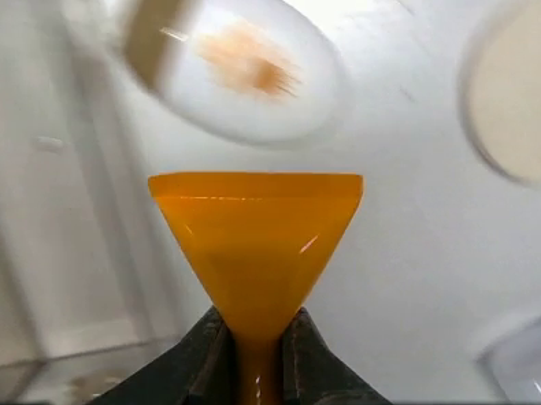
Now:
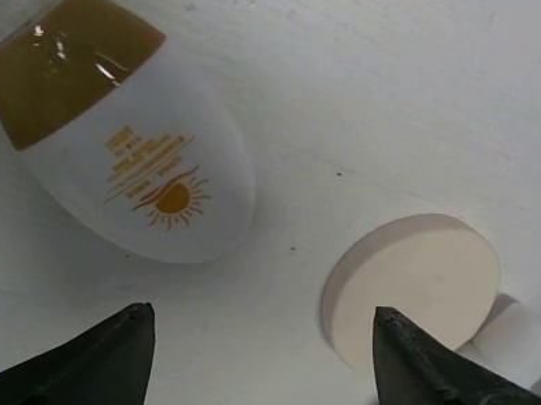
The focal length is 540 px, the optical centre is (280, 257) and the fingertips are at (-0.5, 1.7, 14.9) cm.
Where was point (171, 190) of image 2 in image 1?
[263, 71]
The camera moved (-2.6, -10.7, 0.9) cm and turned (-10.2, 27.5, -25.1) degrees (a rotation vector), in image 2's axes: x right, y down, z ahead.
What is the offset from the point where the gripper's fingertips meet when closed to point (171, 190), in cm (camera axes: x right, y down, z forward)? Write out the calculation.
In image 1: (263, 71)
Lens distortion: small
Without the rotation = (263, 71) rotated by (10.2, -27.5, 25.1) degrees = (101, -120)
Disparity in y = -120 - 190 = -310 px
Pixels from centre = -120 - 257 = -377 px
Depth = (focal length * move down - pixels from centre * move ahead) / disparity = (540 * (-10.7) - (-377) * 0.9) / (-310) = (-5778 - (-339.3)) / (-310) = -5438.7 / (-310) = 17.5 cm
Right of the camera = (x - centre x) * depth / focal length = (171 - 280) * 17.5 / 540 = -3.5 cm
Down from the camera = (y - centre y) * depth / focal length = (190 - 257) * 17.5 / 540 = -2.2 cm
From the fingertips = (right, down, depth) - fingertips = (-3.5, -2.2, 17.5) - (-0.5, 1.7, 14.9) = (-3.0, -3.9, 2.6) cm
Between the fingers? no
